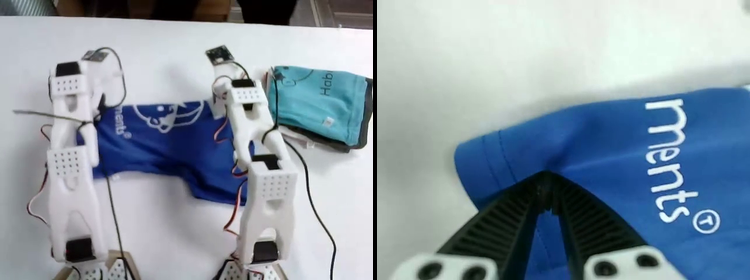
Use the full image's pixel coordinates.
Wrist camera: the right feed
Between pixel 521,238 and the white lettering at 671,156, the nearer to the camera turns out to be pixel 521,238.
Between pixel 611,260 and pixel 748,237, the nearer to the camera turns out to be pixel 611,260.
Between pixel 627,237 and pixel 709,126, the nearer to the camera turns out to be pixel 627,237.
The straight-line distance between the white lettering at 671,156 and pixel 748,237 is 7 cm.
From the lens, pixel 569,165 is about 13 cm away.
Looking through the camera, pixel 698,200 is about 14 cm away.
